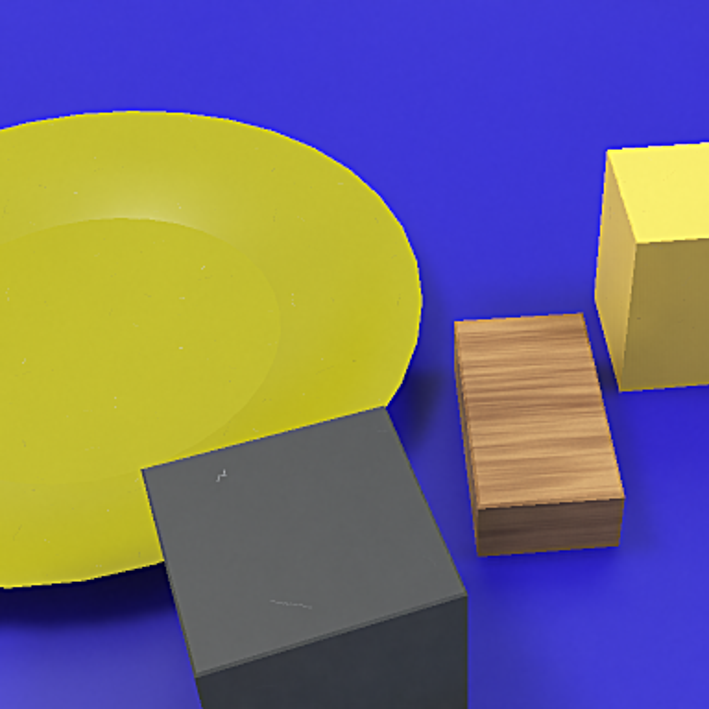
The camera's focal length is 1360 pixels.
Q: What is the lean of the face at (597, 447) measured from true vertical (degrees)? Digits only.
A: 90
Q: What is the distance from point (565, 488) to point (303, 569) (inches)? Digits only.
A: 3.4
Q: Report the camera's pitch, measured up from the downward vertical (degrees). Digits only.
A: 46
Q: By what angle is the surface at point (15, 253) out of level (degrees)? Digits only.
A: 0
